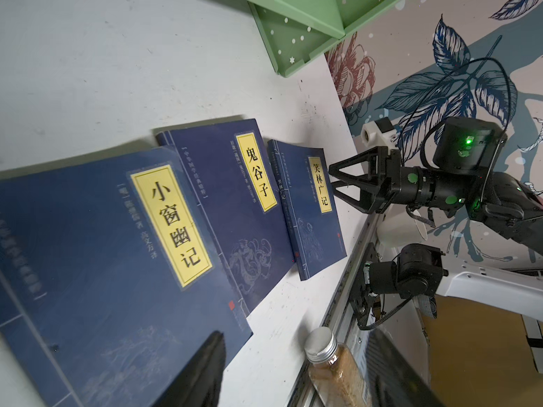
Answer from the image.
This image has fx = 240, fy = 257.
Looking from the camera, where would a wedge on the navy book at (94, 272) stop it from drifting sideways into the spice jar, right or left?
right
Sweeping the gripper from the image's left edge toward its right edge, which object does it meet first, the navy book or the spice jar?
the navy book
